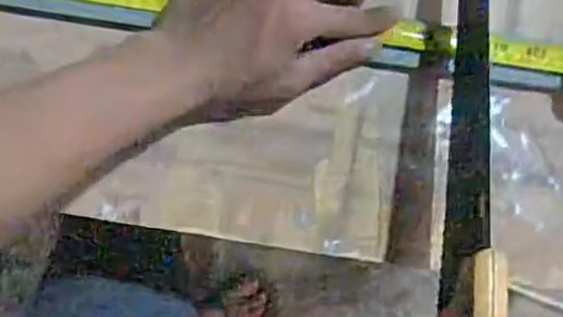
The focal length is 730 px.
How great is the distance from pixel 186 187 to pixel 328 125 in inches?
3.96

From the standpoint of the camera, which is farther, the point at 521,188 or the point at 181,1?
the point at 521,188

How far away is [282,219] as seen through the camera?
0.474 meters

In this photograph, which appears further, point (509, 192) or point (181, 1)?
point (509, 192)

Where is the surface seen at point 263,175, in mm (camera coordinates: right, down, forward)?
(-12, 11, 472)

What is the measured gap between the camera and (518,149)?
49.2 cm

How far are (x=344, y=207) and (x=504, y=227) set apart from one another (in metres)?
0.111

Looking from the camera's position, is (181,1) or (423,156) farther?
(423,156)

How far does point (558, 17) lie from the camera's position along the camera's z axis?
489mm

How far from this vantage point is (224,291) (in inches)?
48.42

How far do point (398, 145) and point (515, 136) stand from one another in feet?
0.267

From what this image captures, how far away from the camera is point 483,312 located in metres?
0.379

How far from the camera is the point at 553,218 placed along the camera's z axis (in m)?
0.497

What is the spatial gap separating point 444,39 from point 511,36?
46 mm

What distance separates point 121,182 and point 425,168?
0.202 meters

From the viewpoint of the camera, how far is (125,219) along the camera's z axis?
0.462 meters

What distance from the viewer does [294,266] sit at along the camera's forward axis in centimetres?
128.5

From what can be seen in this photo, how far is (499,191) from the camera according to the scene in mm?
492

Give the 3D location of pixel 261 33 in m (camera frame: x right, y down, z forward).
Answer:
(-0.011, -0.071, 0.415)

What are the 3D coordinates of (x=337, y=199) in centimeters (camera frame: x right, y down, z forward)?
(3.7, 2.7, 47.8)

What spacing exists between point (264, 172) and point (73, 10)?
0.156 meters
